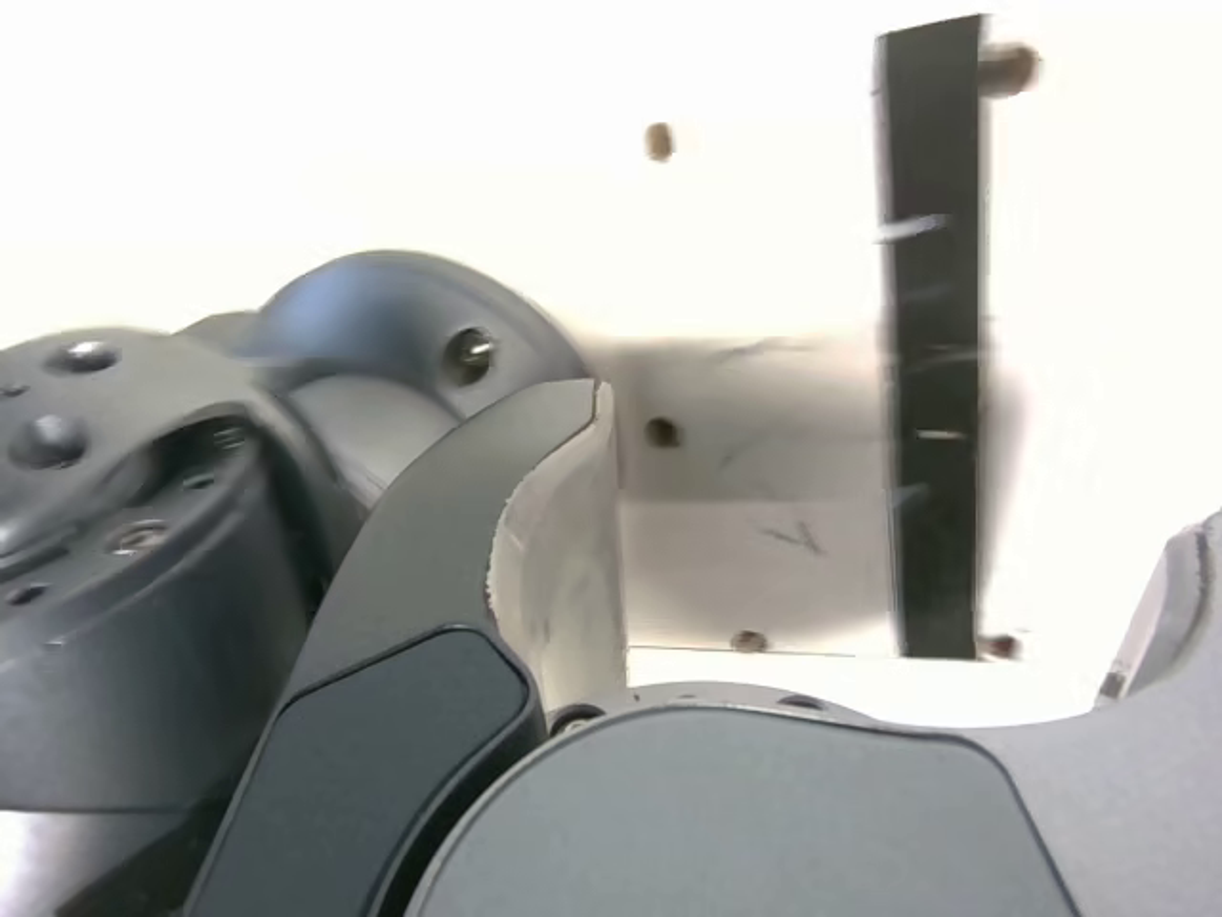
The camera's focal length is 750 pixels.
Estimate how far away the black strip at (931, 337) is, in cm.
14.7
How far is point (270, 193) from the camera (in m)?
0.181
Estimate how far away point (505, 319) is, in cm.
17.4
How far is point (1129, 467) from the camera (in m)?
0.162
